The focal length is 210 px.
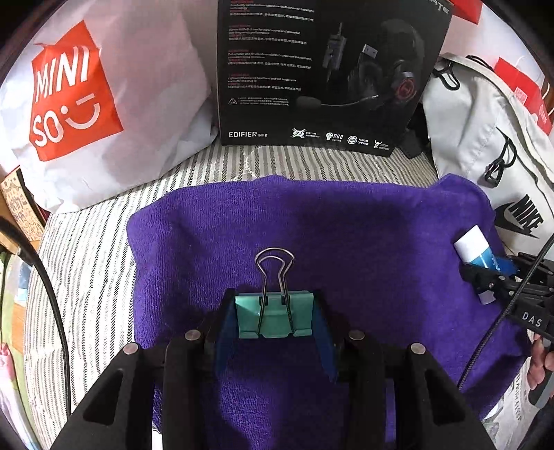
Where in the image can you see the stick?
(476,249)

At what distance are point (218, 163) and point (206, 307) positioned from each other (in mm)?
138

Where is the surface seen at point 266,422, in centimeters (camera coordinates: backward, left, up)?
(-9.0, 0.4, -10.5)

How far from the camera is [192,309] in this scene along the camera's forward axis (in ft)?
0.362

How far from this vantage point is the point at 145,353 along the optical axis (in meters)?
0.065

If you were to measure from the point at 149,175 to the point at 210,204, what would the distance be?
89mm

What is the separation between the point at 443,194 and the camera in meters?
0.154

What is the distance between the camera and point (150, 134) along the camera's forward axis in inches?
4.98

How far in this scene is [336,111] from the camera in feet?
0.580

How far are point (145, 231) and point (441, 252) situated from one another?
24.1 cm

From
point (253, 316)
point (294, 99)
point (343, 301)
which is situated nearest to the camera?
point (253, 316)

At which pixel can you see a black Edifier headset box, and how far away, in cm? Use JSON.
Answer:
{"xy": [322, 73], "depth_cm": 14.0}

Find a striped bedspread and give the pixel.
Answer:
(87, 249)

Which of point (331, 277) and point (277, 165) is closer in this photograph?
point (331, 277)

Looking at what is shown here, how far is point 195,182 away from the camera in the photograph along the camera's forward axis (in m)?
0.179

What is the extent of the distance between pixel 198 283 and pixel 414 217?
181 millimetres

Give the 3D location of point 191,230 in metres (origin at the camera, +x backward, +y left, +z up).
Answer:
(-0.123, 0.050, 0.006)

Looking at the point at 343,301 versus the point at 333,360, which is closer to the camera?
the point at 333,360

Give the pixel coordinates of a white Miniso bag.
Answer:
(104, 104)

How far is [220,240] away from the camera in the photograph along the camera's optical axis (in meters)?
0.131

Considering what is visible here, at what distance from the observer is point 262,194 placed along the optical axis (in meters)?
0.131

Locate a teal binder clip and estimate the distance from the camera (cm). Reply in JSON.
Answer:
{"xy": [274, 314], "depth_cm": 10.7}

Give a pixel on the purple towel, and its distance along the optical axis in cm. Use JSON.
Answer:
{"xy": [346, 235], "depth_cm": 15.2}
